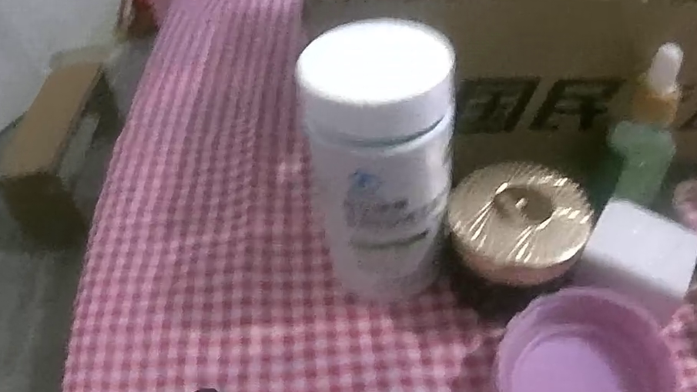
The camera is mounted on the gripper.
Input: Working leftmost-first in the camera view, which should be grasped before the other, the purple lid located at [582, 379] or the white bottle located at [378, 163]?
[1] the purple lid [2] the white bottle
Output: 2
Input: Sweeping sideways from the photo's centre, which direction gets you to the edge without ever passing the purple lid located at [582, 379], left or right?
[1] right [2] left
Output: 2
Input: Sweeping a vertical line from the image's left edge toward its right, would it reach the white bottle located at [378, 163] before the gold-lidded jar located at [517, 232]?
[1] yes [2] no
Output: 1
